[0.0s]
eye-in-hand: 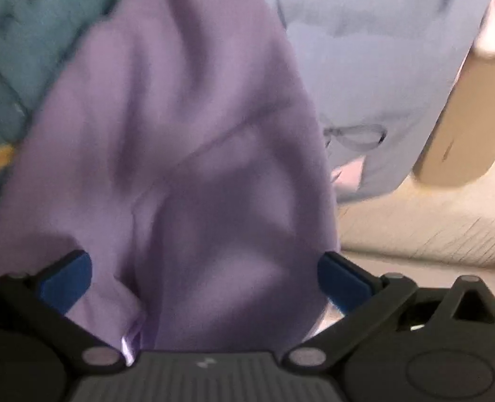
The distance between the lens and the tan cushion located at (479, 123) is 62 centimetres.
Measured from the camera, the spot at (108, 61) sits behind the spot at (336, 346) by 7 centimetres.
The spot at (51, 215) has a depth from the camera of 12 centimetres.
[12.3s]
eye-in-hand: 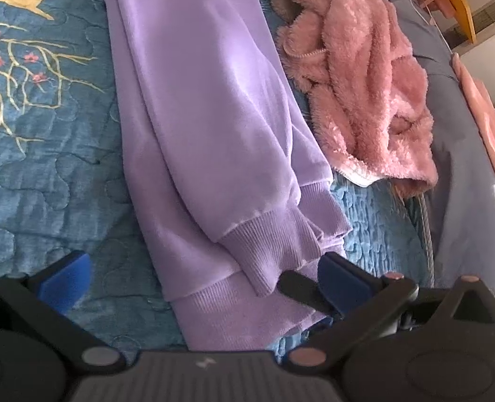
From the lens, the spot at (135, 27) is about 23 centimetres away.
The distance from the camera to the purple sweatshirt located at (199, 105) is 24 centimetres.
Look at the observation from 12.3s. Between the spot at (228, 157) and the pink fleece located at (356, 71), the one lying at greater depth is the pink fleece located at (356, 71).
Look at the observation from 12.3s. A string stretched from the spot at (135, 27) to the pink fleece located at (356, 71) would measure 28 centimetres.
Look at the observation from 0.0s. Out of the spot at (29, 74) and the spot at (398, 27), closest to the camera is the spot at (29, 74).
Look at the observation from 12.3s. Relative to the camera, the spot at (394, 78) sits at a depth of 50 centimetres.
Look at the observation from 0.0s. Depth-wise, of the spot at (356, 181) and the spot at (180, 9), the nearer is the spot at (180, 9).
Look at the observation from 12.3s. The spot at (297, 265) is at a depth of 25 centimetres.
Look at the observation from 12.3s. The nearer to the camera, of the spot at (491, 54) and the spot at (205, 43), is the spot at (205, 43).
